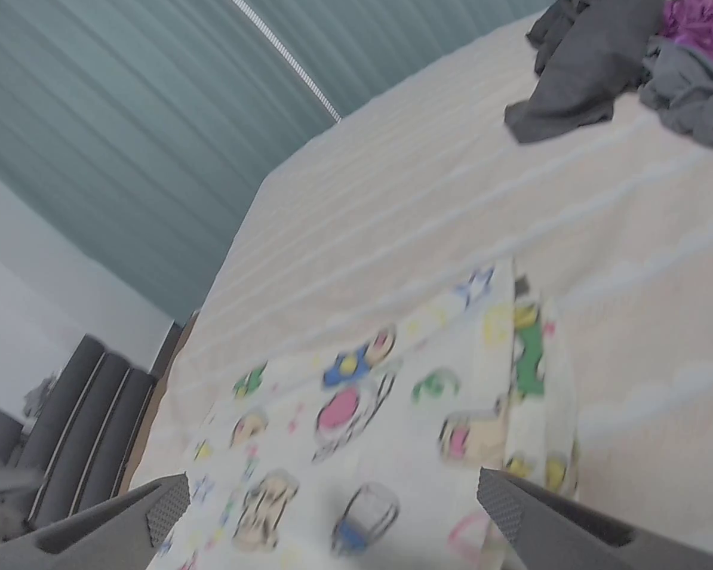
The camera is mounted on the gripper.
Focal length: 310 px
Is the spot at (518, 166) or the spot at (93, 105) the nearer one? The spot at (518, 166), I think.
Distance from camera: which is greater, the spot at (213, 166) or the spot at (352, 259)? The spot at (213, 166) is further away.
Which is closest to the camera between the spot at (359, 563) and the spot at (358, 411)? I'd say the spot at (359, 563).
